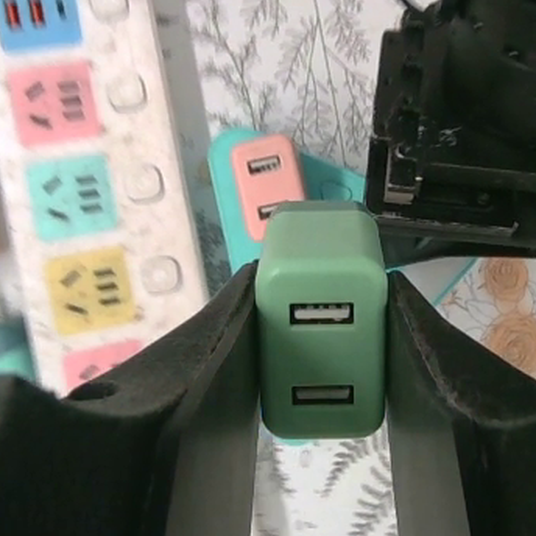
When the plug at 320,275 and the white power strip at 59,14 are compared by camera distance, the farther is the white power strip.
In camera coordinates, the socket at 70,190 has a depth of 11 inches.
